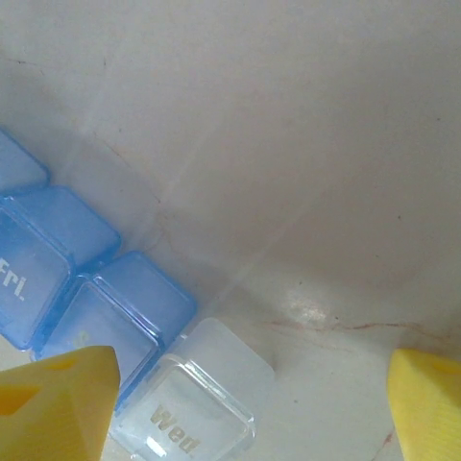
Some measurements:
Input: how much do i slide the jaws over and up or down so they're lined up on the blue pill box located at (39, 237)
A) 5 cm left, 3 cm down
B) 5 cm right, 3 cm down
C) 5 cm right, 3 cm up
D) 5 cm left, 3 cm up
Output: D
